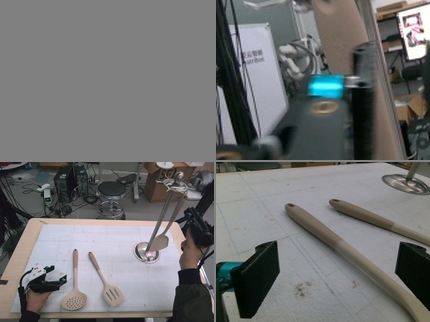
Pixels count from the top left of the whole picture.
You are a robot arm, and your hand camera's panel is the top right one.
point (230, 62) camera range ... 1.59 meters
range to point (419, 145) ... 1.70 meters
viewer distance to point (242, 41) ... 2.47 meters
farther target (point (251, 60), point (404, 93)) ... Point (404, 93)
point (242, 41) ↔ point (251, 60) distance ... 0.18 meters
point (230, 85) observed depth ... 1.59 meters
